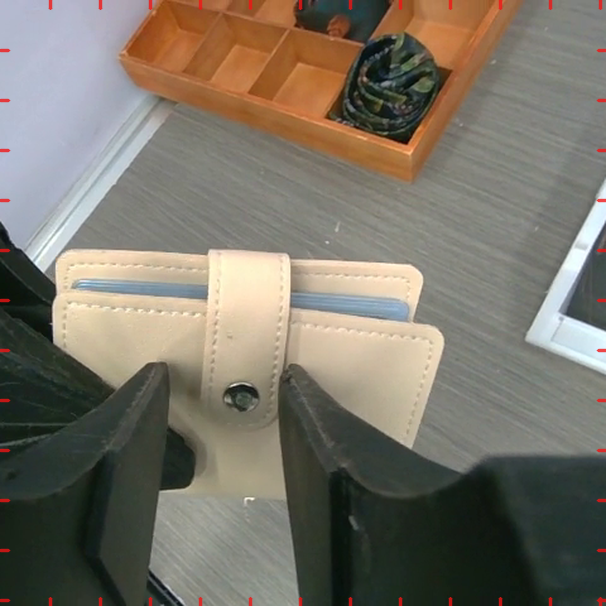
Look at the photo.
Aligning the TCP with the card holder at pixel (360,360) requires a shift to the right.
